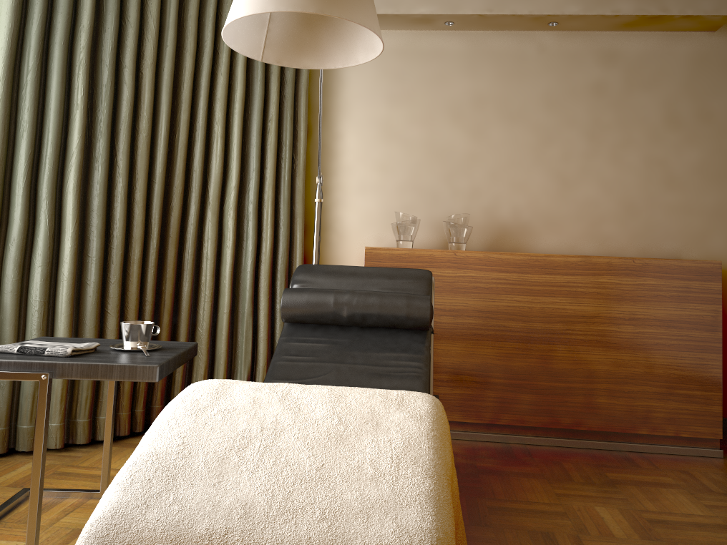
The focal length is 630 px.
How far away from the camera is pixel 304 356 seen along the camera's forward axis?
2287 millimetres

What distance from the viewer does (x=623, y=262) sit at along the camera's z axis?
2995 millimetres

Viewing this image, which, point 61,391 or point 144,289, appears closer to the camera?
point 61,391

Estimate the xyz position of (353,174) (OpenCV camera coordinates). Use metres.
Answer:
(-0.06, -0.56, 3.56)

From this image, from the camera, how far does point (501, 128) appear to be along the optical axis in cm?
348

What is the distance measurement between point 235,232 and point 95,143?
779mm

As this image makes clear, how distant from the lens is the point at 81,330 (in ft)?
8.78

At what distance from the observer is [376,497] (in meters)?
1.12

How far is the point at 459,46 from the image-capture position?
3.50m

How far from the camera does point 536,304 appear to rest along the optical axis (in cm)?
304

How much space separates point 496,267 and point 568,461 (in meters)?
0.90

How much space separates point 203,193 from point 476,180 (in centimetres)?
148

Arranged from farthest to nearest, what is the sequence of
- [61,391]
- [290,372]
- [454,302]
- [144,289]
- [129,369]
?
1. [454,302]
2. [144,289]
3. [61,391]
4. [290,372]
5. [129,369]

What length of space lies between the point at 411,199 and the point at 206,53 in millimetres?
1335

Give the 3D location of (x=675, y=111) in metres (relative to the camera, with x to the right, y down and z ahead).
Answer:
(1.71, -0.88, 3.39)

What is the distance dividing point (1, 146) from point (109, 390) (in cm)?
110

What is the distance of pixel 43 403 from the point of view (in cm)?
162

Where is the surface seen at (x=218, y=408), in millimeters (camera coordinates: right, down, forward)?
(-304, 284, 1359)

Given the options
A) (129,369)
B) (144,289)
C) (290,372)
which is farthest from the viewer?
(144,289)

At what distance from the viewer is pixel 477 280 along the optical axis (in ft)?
10.0

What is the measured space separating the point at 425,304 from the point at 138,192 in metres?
1.41

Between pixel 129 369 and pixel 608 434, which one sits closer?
pixel 129 369

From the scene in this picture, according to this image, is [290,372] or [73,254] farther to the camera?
[73,254]
